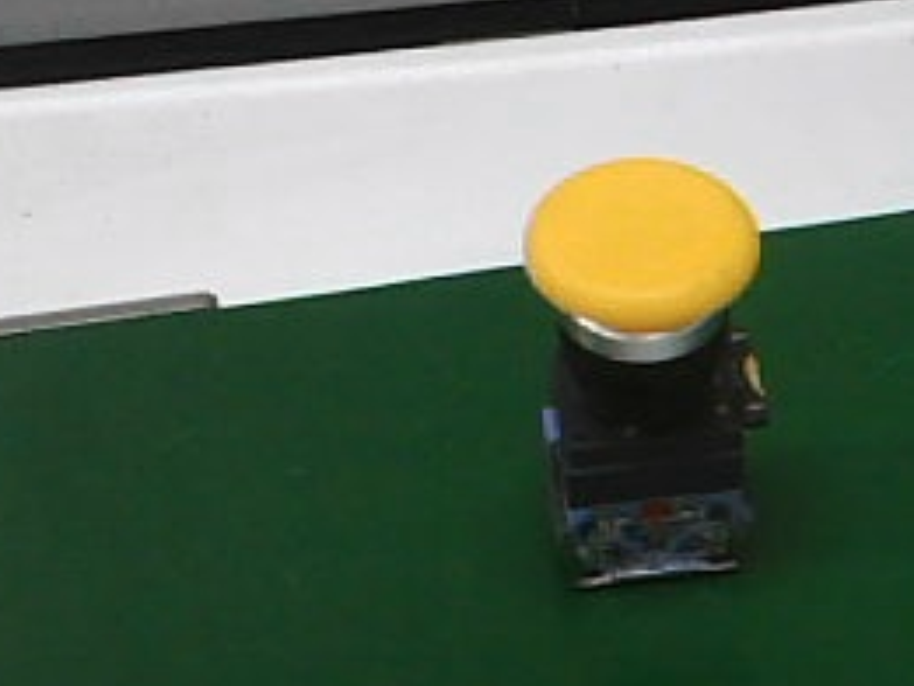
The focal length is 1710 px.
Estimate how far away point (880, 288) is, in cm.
37.5
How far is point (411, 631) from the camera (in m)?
0.318
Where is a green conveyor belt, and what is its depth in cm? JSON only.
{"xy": [204, 628], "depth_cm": 31.9}
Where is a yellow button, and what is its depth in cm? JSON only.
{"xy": [642, 243], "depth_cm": 26.6}
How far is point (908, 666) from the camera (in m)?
0.313
